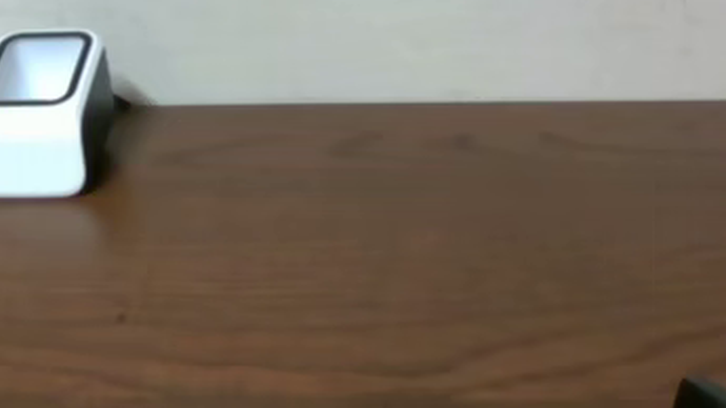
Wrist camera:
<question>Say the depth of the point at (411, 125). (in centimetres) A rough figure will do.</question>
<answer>The estimated depth of the point at (411, 125) from the camera is 57 centimetres.</answer>
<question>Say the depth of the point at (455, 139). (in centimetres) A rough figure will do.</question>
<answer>The estimated depth of the point at (455, 139) from the camera is 55 centimetres.</answer>
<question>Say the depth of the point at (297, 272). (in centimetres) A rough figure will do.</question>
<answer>The estimated depth of the point at (297, 272) from the camera is 40 centimetres.</answer>
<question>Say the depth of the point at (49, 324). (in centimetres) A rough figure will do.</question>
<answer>The estimated depth of the point at (49, 324) from the camera is 35 centimetres.</answer>
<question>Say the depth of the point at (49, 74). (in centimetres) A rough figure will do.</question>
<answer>The estimated depth of the point at (49, 74) from the camera is 47 centimetres.</answer>
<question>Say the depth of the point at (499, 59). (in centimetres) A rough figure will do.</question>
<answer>The estimated depth of the point at (499, 59) from the camera is 59 centimetres.</answer>
